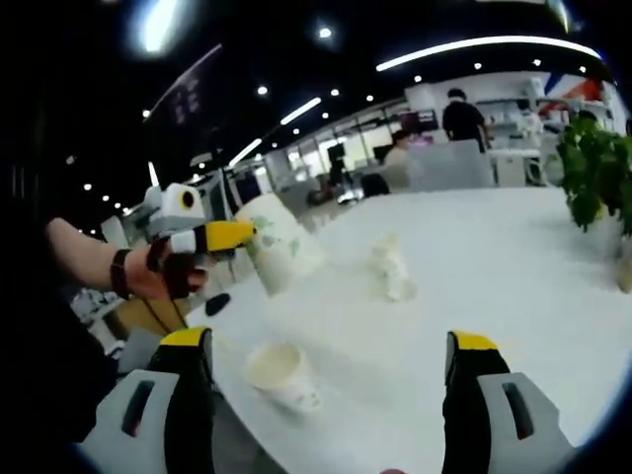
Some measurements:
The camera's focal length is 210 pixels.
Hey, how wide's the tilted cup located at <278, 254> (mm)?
I'd put it at 58 millimeters.
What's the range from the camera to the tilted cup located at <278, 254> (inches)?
It's about 7.2 inches away.
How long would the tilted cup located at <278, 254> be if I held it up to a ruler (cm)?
I'd say 8.6 centimeters.
